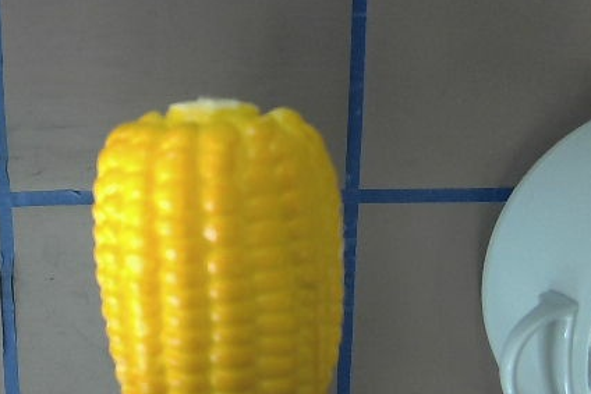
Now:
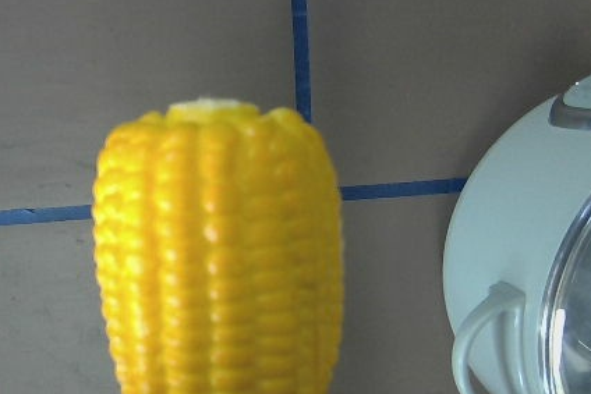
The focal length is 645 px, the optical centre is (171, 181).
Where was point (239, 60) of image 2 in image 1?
[295, 56]
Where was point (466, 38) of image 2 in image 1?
[520, 50]
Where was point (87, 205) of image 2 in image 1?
hidden
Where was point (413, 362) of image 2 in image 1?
[443, 367]
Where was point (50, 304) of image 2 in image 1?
[89, 286]
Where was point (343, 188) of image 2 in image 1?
[388, 190]
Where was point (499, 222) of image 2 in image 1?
[550, 232]
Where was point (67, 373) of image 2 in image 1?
[100, 357]
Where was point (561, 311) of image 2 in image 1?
out of view
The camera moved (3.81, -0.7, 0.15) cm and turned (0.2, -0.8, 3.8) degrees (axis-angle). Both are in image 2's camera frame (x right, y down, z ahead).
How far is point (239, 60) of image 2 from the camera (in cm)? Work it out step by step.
Same point in image 1: (295, 56)
Lens distortion: small
Corrected for the turn = (295, 56) rotated by (-0.2, 0.8, -3.8) degrees = (296, 50)
Shift in x = 296 - 239 = 57 px
Pixels from centre = 296 - 171 = 125 px
Depth = (focal length * move right - pixels from centre * move ahead) / shift = (645 * 3.81 - 125 * 0.15) / 57 = (2457.45 - 18.75) / 57 = 2438.7 / 57 = 42.8 cm
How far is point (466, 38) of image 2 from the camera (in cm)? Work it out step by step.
Same point in image 1: (520, 50)
Lens distortion: small
Corrected for the turn = (520, 50) rotated by (-0.2, 0.8, -3.8) degrees = (522, 28)
Shift in x = 522 - 466 = 56 px
Pixels from centre = 522 - 171 = 351 px
Depth = (focal length * move right - pixels from centre * move ahead) / shift = (645 * 3.81 - 351 * 0.15) / 56 = (2457.45 - 52.65) / 56 = 2404.8 / 56 = 42.9 cm
